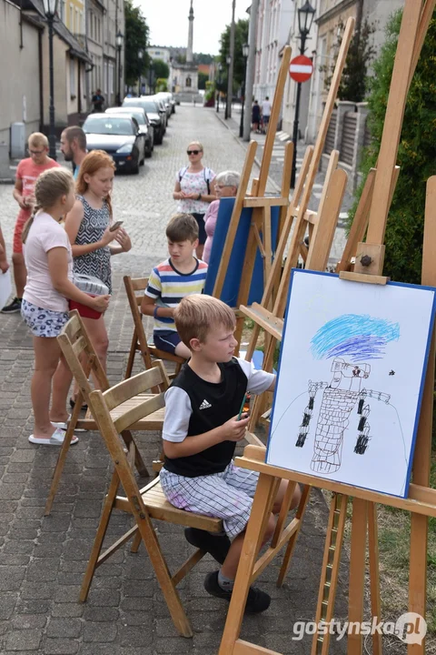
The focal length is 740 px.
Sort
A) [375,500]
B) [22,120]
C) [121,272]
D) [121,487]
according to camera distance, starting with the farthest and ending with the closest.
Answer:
1. [22,120]
2. [121,272]
3. [121,487]
4. [375,500]

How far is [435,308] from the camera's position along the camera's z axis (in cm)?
259

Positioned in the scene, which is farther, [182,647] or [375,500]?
[182,647]

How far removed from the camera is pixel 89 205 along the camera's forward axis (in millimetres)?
5285

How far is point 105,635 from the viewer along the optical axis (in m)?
3.23

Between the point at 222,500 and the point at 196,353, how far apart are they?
637 mm

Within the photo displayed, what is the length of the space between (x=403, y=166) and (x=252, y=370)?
268 cm

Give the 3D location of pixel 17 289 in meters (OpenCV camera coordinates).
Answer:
(-2.20, -0.41, 8.12)

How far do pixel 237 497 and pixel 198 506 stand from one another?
0.56 ft

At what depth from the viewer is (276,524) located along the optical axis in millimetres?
3383

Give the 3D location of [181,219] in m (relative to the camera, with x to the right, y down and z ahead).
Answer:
(-0.25, -0.72, 4.97)

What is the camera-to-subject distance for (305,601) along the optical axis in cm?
356

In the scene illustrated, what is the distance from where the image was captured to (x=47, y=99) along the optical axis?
103 feet

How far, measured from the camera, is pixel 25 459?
15.7ft

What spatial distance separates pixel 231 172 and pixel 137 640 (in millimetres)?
4346

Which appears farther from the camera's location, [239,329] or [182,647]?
[239,329]

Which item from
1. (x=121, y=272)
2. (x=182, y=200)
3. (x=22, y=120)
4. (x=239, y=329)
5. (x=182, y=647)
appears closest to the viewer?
(x=182, y=647)

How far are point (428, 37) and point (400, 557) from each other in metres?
3.44

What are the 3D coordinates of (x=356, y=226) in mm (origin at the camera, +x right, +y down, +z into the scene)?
(600, -435, 3209)

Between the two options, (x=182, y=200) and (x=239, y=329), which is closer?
(x=239, y=329)

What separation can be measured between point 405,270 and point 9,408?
3148mm

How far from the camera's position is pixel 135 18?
68188mm

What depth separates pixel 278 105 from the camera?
5.11 m
